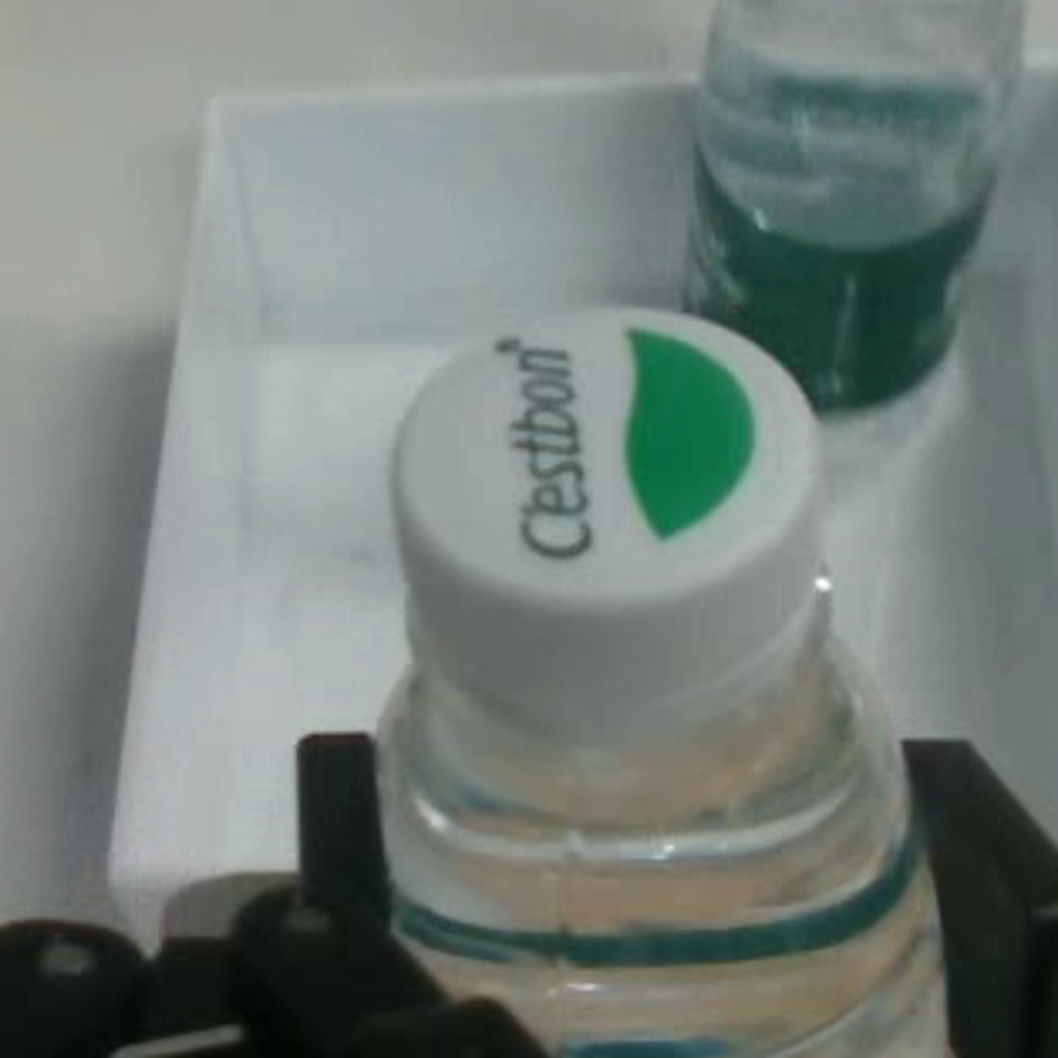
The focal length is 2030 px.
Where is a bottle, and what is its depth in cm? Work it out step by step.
Location: (860, 69)
Edges: (712, 25), (1015, 90)
Size in pixels = √((1015 - 712)² + (90 - 25)²) = 310 px
Actual size ≈ 5.8 cm
Depth = focal length × actual size / size in pixels = 2030 × 5.8 / 310 = 38.0 cm
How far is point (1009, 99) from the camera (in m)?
0.39
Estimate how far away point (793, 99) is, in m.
0.39
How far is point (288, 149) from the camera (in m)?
0.48
